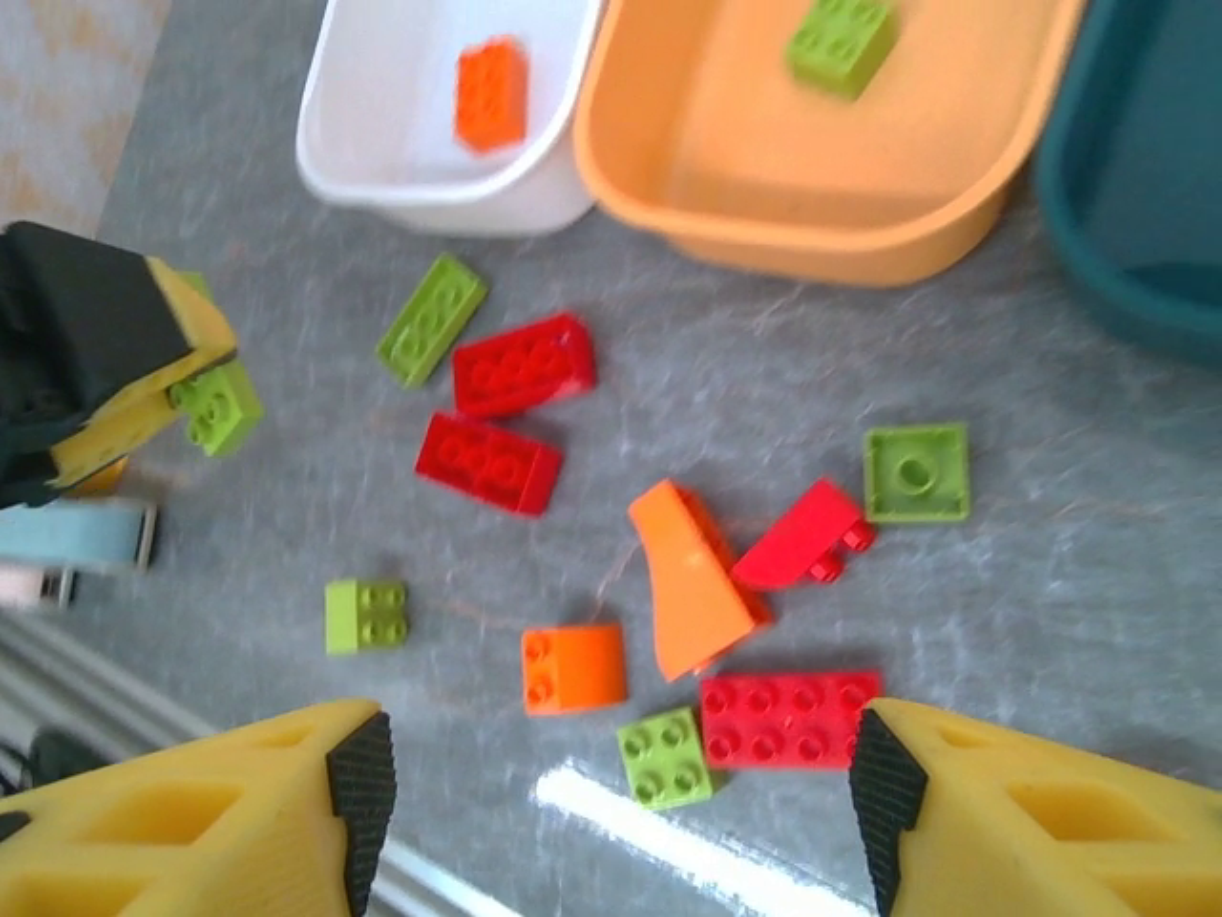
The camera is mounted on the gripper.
Need to know how long the orange lego @ x=491, y=92 is before moving on. No need to be exact. Roughly 5cm
Please work out how wide the orange lego @ x=491, y=92 is. No need to be exact. Roughly 4cm
Which object, the orange lego @ x=491, y=92 or the orange slope @ x=688, y=579, has more distance to the camera? The orange lego
depth of the green lego @ x=841, y=42
No need to be exact. Roughly 29cm
Between the green square @ x=915, y=472 and the orange slope @ x=688, y=579, how far is it? No need to be exact. Roughly 9cm
